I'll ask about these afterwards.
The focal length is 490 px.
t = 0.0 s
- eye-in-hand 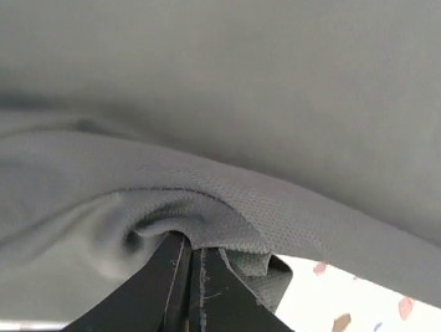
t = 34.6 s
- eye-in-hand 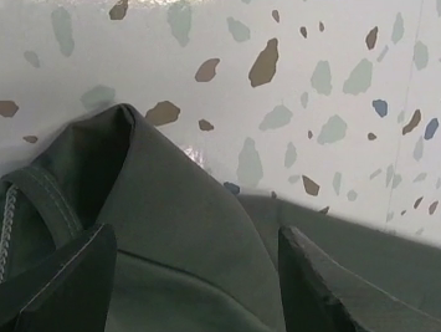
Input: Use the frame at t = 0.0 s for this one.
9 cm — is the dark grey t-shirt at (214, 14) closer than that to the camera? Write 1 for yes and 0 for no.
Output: 0
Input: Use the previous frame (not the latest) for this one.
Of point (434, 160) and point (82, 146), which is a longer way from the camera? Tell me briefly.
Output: point (434, 160)
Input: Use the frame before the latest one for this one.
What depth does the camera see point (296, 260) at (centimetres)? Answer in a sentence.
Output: It's 23.5 cm away.
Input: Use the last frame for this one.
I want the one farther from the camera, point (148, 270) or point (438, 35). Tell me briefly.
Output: Looks like point (438, 35).
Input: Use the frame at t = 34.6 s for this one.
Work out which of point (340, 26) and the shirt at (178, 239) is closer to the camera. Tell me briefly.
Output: Going with the shirt at (178, 239).
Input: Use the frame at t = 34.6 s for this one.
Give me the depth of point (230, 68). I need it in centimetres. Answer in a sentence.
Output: I'd estimate 22.3 cm.
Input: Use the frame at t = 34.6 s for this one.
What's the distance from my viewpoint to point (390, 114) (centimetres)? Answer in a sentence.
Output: I'd estimate 29.3 cm.
